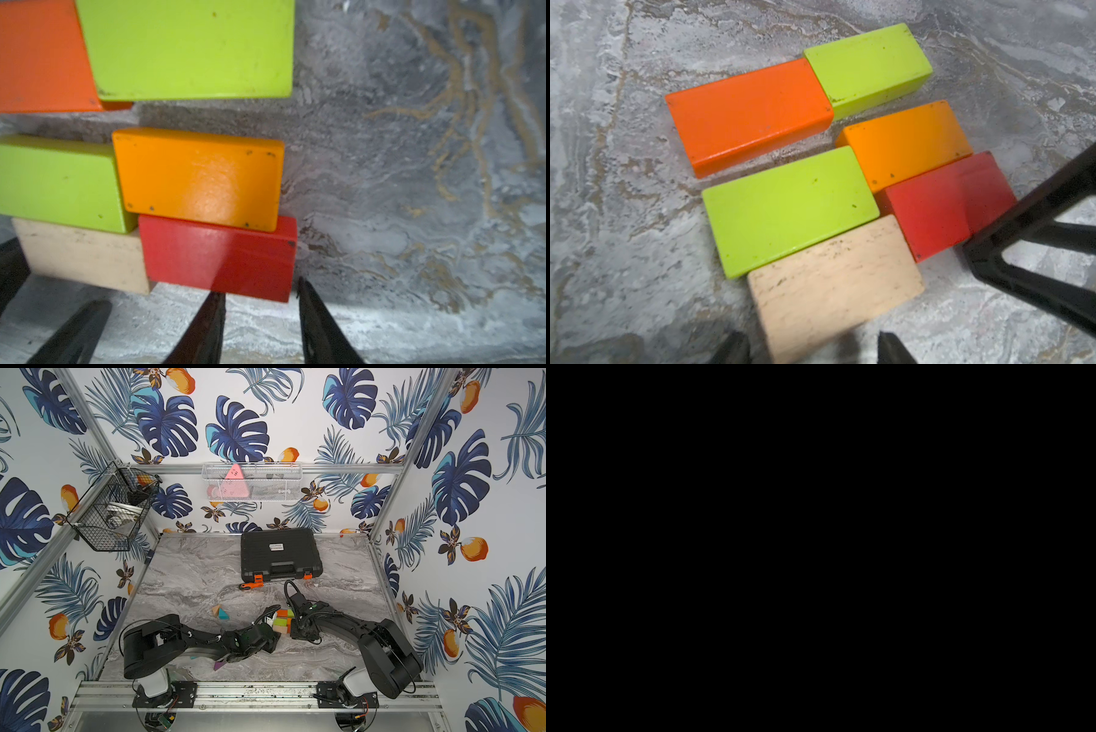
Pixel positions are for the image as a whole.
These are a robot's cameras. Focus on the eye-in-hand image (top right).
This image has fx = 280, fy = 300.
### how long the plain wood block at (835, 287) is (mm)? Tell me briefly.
around 54 millimetres

